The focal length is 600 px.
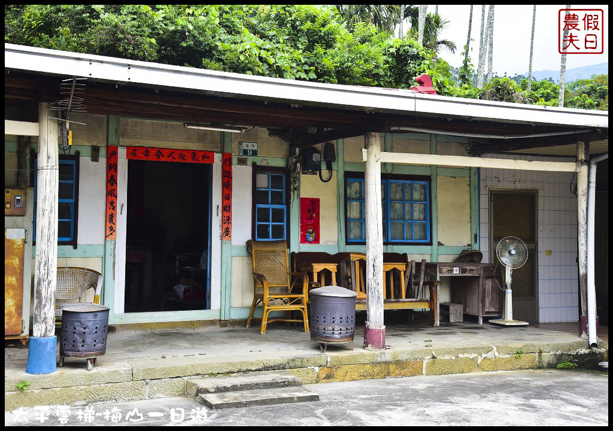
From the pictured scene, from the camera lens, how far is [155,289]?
1057 cm

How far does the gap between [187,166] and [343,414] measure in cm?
817

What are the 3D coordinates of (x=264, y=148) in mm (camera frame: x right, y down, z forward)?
(-542, -870, 7855)

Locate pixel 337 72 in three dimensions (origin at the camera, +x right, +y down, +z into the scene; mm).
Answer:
(755, -3429, 14469)

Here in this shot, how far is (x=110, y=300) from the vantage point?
6.90m

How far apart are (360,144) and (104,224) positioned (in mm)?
3584

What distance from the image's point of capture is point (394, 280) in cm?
821

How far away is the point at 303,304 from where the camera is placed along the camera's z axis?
720 centimetres

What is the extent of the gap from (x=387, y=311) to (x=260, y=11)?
9.33 m

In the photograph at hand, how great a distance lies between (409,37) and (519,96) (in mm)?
3429

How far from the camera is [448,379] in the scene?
624 cm

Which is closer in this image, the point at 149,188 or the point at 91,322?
the point at 91,322

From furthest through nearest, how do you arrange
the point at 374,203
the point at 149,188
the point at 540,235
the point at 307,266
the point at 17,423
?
the point at 149,188
the point at 540,235
the point at 307,266
the point at 374,203
the point at 17,423

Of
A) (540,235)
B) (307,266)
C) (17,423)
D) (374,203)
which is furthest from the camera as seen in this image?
(540,235)

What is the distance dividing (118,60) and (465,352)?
4.59 m

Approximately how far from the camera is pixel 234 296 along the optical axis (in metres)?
7.59

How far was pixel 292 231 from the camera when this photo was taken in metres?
7.93

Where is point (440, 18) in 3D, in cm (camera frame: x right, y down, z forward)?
(497, -730, 2236)

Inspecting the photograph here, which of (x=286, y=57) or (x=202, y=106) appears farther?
(x=286, y=57)

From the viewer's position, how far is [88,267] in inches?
269

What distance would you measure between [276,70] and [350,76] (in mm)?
2252

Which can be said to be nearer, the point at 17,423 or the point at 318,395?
the point at 17,423

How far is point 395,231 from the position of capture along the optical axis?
8562mm
